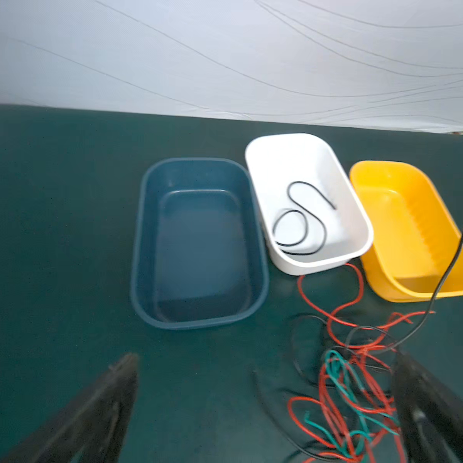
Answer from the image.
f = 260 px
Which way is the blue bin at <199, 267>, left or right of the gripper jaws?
Left.
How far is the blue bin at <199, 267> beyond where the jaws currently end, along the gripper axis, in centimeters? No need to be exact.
26 centimeters.
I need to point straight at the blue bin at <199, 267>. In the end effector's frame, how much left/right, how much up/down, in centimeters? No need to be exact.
Left by 9 centimeters and down by 14 centimeters.
